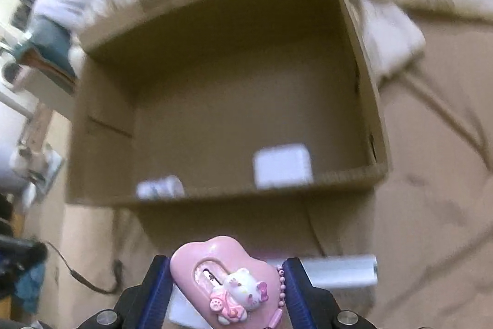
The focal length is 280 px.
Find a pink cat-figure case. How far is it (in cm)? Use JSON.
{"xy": [236, 292], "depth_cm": 9.8}
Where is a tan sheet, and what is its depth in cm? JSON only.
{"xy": [464, 261], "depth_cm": 16.2}
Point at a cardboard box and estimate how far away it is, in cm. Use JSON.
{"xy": [206, 74], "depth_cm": 32.7}
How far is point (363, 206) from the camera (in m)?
0.227
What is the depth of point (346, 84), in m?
0.253
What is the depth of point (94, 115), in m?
0.294
